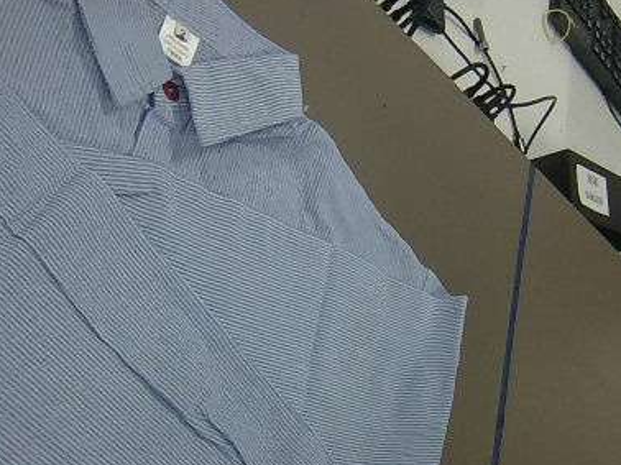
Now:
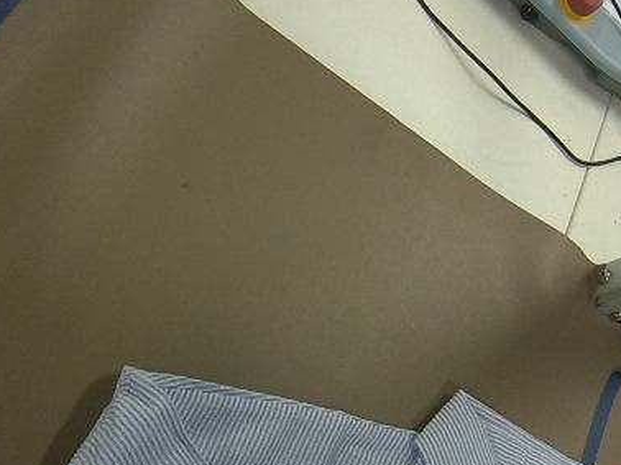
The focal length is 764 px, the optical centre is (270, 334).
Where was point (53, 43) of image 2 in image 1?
out of view
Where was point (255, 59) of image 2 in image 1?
out of view
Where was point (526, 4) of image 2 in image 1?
out of view
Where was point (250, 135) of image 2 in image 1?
out of view
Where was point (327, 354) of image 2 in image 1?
out of view
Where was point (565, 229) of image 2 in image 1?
out of view
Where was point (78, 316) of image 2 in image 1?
out of view
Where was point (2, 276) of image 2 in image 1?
out of view
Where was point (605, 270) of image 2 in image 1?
out of view
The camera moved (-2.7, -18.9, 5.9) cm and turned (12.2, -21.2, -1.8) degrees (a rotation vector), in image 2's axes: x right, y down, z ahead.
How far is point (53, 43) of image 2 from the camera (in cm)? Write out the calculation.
Match in image 1: out of view, so can't triangulate
Depth ≈ 37.9 cm
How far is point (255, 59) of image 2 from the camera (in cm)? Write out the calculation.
Match in image 1: out of view, so can't triangulate
Depth ≈ 42.5 cm
